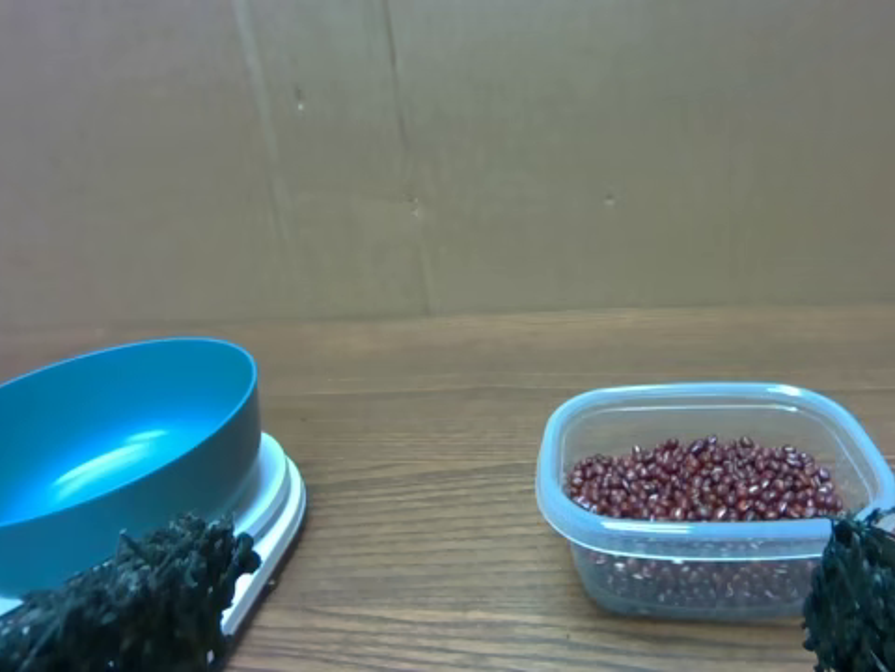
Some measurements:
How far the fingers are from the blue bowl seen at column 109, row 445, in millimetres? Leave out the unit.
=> 387
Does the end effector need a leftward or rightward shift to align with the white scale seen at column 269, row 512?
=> left
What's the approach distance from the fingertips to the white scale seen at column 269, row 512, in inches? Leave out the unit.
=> 7.5
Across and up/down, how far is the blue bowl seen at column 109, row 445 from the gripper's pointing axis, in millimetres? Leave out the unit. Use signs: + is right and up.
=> (-266, -149)
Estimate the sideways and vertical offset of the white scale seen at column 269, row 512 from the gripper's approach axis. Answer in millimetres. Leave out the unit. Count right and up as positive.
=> (-148, -160)
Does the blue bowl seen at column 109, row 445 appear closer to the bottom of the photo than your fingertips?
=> no
